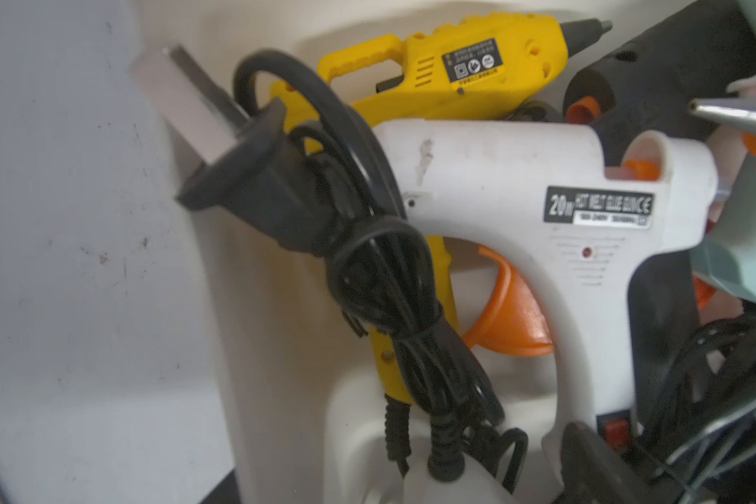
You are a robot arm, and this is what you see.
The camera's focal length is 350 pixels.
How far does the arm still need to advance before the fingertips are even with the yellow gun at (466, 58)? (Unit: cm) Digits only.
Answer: 5.8
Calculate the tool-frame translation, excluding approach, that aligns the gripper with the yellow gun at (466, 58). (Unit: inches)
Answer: right: 0.8, up: 3.2
